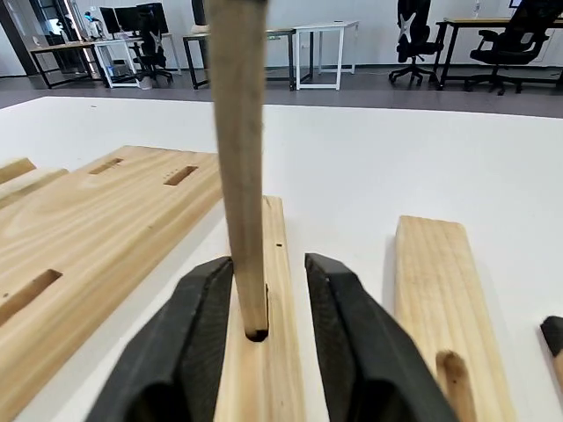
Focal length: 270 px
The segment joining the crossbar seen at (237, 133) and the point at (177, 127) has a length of 371 millimeters.
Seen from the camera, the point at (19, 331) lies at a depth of 119 millimeters.
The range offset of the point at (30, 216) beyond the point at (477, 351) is 83 millimeters.
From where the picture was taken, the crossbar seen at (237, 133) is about 61 millimeters away.
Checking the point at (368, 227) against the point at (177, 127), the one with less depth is the point at (368, 227).
